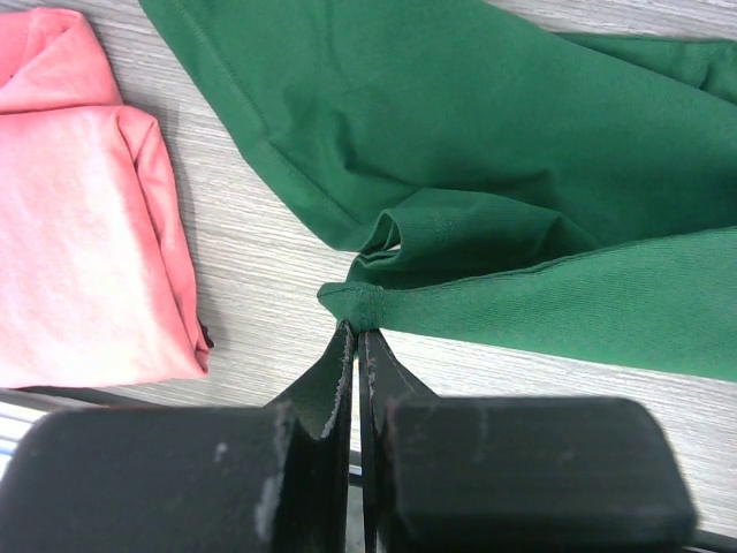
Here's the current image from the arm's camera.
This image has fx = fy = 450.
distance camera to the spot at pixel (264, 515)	3 cm
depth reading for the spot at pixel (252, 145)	25 cm
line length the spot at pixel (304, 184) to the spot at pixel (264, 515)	24 cm
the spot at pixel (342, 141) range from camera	24 cm
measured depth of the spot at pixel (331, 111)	24 cm
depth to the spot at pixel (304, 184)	26 cm
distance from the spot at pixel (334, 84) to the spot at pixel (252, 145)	6 cm
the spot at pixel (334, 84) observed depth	23 cm
